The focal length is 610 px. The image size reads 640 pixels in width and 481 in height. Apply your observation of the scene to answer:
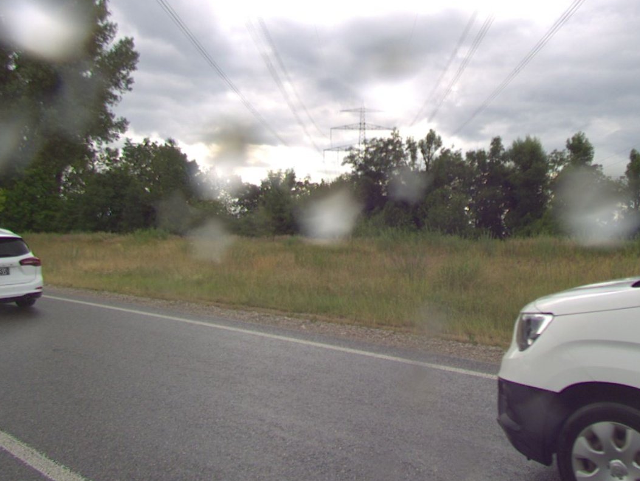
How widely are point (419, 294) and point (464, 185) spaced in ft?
132

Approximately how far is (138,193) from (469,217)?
3491cm

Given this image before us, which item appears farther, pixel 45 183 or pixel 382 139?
pixel 45 183

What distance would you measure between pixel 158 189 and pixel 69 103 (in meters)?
16.7

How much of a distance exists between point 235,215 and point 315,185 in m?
10.1

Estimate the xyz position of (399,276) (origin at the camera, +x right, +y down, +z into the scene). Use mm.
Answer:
(2036, 899, 15487)

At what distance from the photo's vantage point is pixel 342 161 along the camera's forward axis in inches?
2104

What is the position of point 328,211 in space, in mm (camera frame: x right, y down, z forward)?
(897, -2795, 59818)

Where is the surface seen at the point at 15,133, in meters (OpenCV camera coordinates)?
(-32.59, -11.30, 68.25)

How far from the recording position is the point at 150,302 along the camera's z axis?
1231cm

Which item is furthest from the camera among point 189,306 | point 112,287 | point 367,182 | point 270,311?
point 367,182

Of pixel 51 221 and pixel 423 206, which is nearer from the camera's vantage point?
pixel 423 206

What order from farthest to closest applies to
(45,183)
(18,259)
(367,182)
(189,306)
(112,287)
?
(45,183), (367,182), (112,287), (189,306), (18,259)

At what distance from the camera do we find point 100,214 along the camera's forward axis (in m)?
63.9

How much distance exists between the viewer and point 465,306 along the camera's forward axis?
442 inches

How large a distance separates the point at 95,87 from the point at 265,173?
22.9 metres

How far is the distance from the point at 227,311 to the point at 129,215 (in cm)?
5424

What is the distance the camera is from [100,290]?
1493 cm

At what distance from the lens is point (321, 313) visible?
1116 centimetres

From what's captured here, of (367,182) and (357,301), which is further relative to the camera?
(367,182)

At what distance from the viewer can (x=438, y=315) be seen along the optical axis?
10614mm

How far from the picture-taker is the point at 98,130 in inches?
3074

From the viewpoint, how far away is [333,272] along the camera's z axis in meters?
17.4
